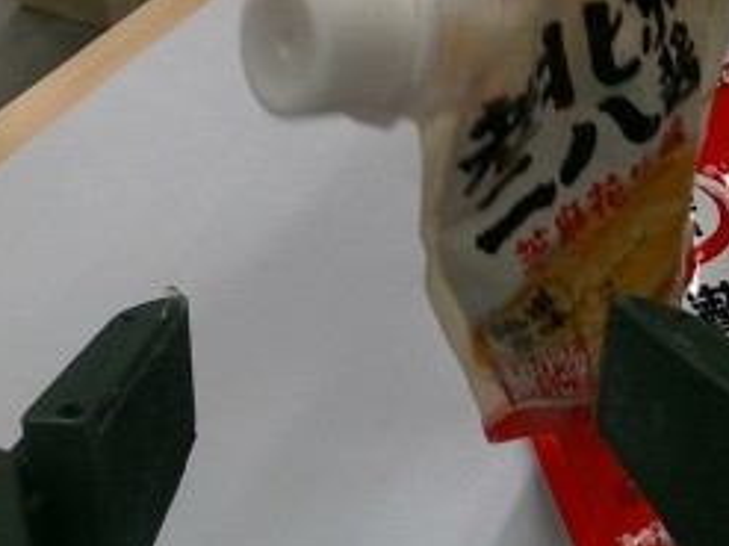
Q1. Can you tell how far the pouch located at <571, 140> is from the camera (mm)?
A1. 121

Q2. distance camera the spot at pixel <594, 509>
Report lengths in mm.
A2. 213

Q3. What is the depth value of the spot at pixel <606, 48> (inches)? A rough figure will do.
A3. 4

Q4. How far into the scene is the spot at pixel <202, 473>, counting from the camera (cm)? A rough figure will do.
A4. 25

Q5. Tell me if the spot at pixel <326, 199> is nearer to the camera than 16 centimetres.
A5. no

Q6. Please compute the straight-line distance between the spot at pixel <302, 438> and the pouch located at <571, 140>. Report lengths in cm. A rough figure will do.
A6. 17

